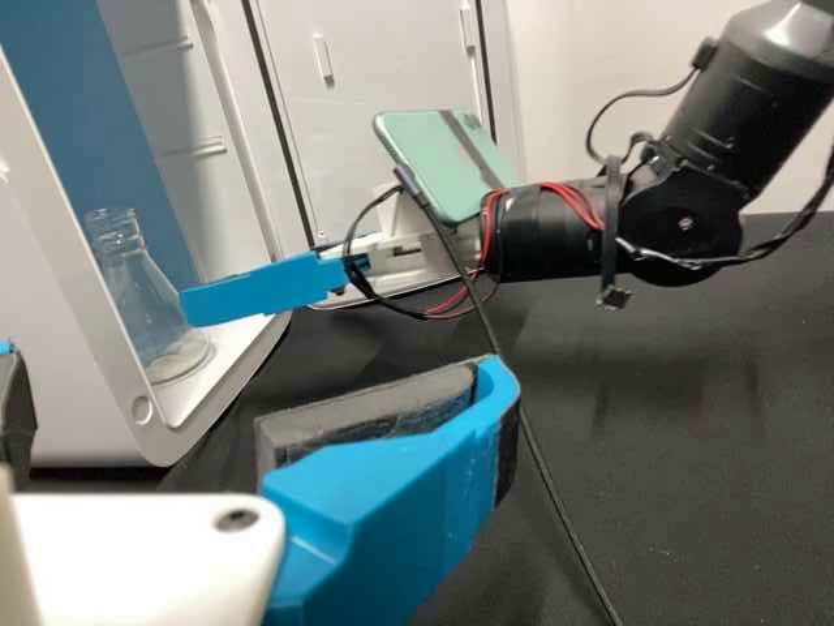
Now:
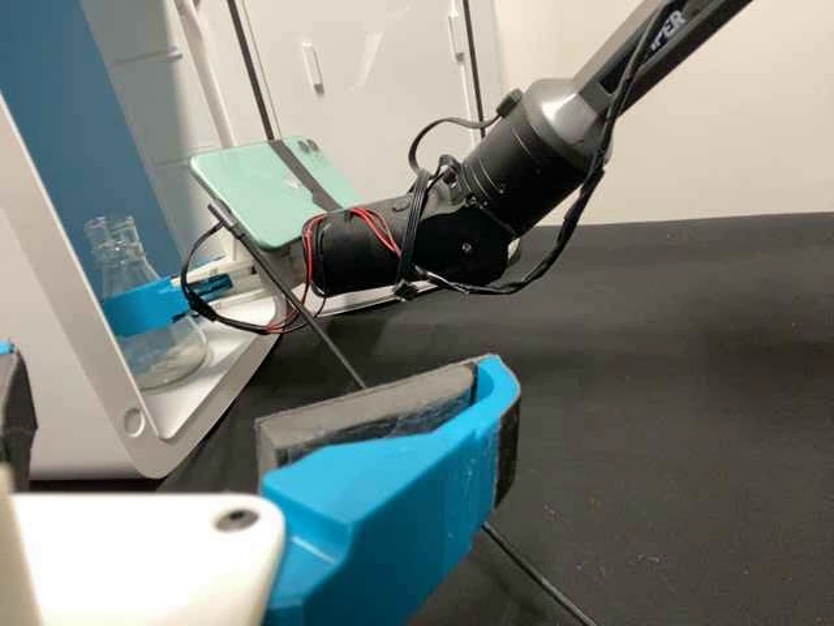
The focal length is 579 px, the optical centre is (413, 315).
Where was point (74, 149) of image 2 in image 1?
[84, 137]
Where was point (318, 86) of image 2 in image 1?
[328, 78]
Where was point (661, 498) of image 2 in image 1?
[671, 493]
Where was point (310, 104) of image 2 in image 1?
[320, 96]
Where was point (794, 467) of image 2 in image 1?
[805, 463]
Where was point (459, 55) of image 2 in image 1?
[469, 48]
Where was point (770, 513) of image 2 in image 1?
[782, 508]
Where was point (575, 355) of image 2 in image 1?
[583, 350]
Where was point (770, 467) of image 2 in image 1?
[782, 463]
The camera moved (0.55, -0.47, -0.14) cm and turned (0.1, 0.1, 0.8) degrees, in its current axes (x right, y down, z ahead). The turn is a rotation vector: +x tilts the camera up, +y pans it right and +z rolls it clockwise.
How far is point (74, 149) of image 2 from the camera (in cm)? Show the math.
In image 1: (84, 137)
Lens distortion: small
Corrected for the turn = (84, 137) rotated by (-0.1, -0.1, -0.8) degrees = (80, 143)
Parallax in x = 80 − 74 = 6 px, too small to triangulate
Depth by eye ≈ 48.1 cm
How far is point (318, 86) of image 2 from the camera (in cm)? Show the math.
In image 1: (328, 78)
Lens distortion: small
Corrected for the turn = (328, 78) rotated by (-0.1, -0.1, -0.8) degrees = (324, 80)
Parallax in x = 324 − 318 = 6 px, too small to triangulate
Depth by eye ≈ 55.1 cm
